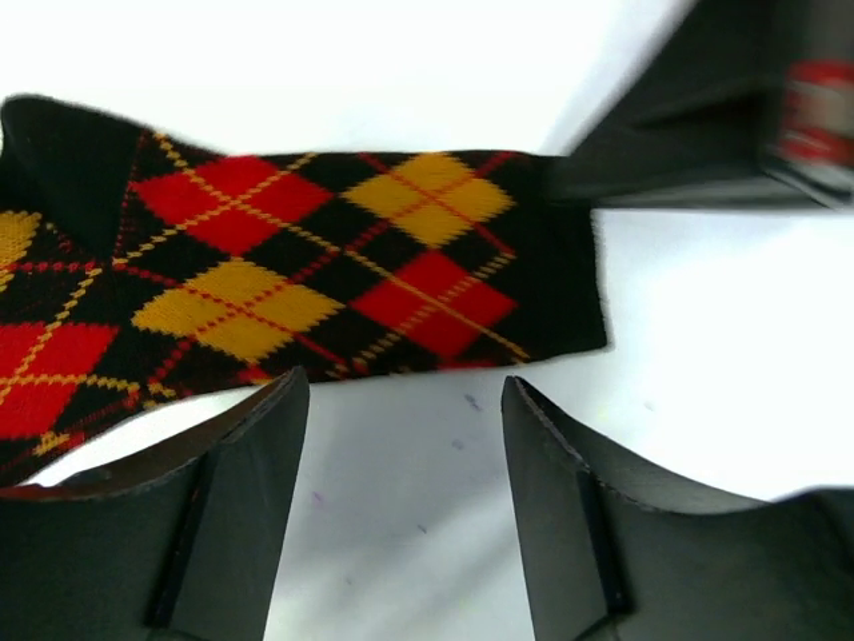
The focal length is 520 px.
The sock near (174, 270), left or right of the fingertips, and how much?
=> Maybe 7.7 centimetres to the left.
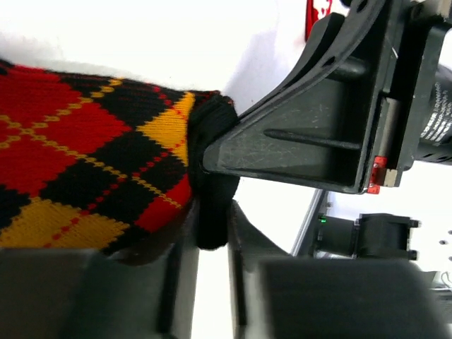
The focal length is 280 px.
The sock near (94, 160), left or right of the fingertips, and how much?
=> Maybe 3.9 centimetres to the left.
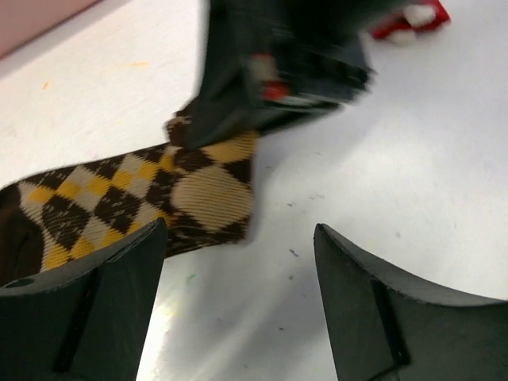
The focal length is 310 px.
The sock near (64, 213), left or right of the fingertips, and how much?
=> Maybe 10.9 centimetres to the left.
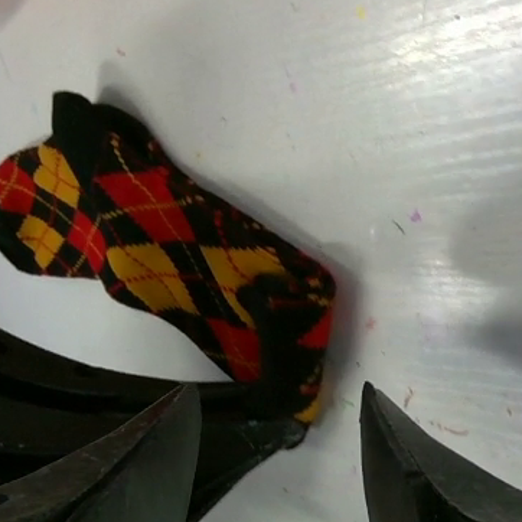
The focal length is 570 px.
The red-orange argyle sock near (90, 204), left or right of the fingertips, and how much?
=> Maybe 9.0 centimetres to the left.
